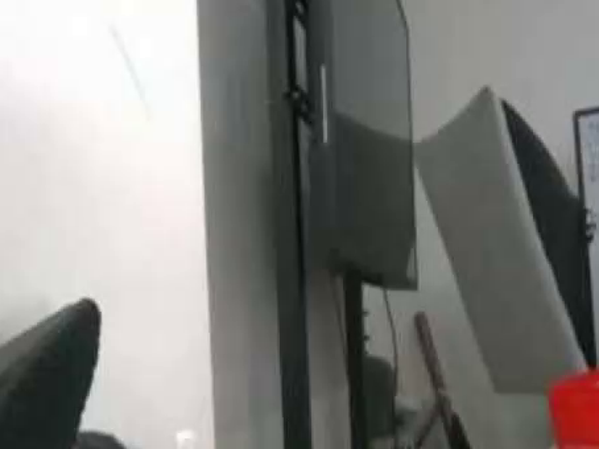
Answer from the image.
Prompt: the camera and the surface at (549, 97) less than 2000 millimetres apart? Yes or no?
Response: No

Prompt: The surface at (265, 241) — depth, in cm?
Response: Somewhere near 121.0 centimetres.

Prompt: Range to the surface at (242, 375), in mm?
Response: About 1069 millimetres.

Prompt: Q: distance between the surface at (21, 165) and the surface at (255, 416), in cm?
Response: Just about 50.8 centimetres.

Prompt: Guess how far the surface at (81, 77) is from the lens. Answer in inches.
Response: Somewhere near 42.6 inches.

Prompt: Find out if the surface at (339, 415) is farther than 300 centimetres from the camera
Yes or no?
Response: No

